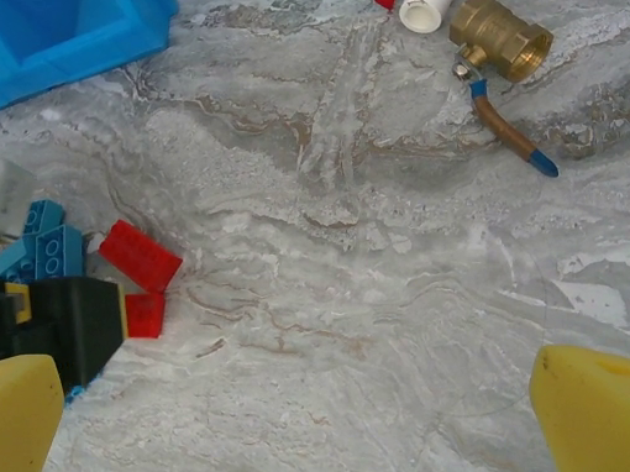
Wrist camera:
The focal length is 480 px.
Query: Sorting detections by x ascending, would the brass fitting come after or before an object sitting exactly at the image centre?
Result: After.
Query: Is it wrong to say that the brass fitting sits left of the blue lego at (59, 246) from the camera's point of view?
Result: Yes.
